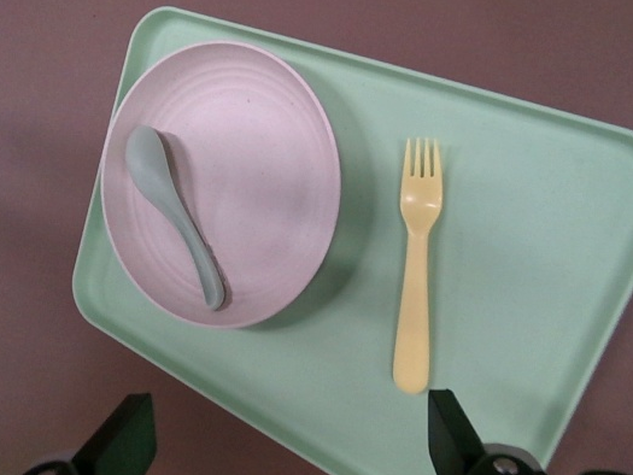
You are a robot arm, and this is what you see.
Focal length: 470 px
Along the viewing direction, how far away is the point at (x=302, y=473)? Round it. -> 13 in
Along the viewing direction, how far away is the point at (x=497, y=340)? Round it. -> 11 in
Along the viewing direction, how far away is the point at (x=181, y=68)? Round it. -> 13 in
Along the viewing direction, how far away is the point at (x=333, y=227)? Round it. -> 12 in
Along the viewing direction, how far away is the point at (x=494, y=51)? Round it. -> 11 in
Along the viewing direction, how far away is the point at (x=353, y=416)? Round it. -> 13 in
